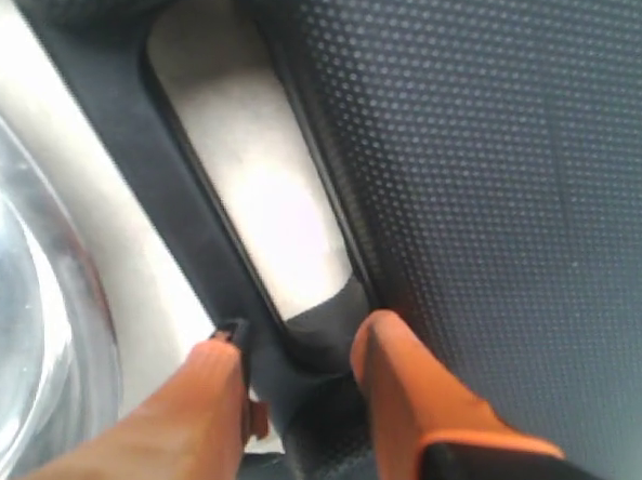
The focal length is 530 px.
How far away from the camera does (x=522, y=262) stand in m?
0.133

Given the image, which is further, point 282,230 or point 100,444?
point 282,230

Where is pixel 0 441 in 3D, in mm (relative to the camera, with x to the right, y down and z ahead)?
(-93, 59, 159)

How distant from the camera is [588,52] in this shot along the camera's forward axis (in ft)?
0.390

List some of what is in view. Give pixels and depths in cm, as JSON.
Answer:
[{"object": "bowl", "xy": [23, 303], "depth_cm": 14.1}, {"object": "case", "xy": [509, 140], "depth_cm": 12.0}]

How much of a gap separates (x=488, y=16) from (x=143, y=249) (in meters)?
0.100

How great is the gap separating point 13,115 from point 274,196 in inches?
2.47

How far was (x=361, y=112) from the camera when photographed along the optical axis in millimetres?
113

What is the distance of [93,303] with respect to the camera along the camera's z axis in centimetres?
14.4

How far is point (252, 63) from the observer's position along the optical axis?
12.5cm

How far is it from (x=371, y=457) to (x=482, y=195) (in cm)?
6.9

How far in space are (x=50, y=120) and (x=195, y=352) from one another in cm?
6.7

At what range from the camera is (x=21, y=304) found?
0.141 m

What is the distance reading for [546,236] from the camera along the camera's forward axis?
0.132 metres

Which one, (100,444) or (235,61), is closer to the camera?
(100,444)

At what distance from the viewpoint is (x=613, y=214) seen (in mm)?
136

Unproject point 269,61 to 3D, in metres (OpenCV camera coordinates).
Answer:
(-0.012, -0.043, 0.125)
